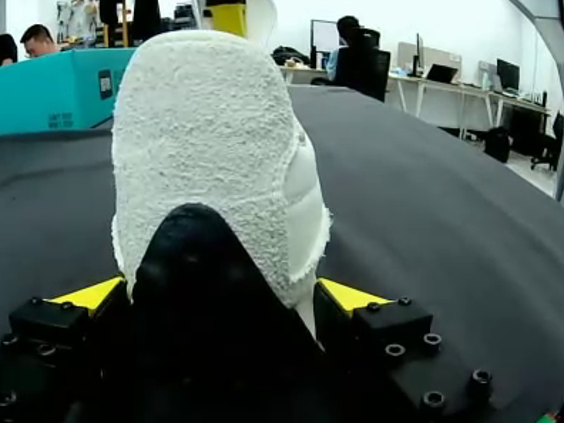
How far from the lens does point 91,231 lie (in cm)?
18.0

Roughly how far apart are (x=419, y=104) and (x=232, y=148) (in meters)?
3.433

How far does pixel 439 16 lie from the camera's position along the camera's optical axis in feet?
9.296

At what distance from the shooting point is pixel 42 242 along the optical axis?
0.157 m

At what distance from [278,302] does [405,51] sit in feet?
12.163

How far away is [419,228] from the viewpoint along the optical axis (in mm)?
215

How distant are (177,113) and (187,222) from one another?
3.3cm

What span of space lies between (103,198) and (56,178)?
0.087 m

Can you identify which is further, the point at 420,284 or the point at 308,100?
the point at 308,100

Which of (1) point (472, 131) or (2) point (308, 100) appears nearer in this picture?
(2) point (308, 100)

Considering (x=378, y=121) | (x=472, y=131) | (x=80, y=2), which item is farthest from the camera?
(x=472, y=131)

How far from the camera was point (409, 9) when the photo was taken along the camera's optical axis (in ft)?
9.102

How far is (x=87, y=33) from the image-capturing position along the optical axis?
7.979 feet

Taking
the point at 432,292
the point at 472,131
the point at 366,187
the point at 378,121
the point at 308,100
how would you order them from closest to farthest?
the point at 432,292 → the point at 366,187 → the point at 378,121 → the point at 308,100 → the point at 472,131

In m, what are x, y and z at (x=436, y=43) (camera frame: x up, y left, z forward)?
(1.967, -2.074, 3.011)

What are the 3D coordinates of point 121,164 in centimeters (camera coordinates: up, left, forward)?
(1.4, 5.1, 8.6)

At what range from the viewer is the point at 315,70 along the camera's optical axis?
8.091 ft

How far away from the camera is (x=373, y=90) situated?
7.086 ft

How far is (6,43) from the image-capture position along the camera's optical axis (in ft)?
4.104

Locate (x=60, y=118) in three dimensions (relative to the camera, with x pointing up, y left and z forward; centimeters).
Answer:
(14.3, 35.4, 37.2)

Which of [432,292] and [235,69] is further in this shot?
[432,292]

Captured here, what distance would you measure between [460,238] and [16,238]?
0.330 meters

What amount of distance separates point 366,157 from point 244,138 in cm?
28.9
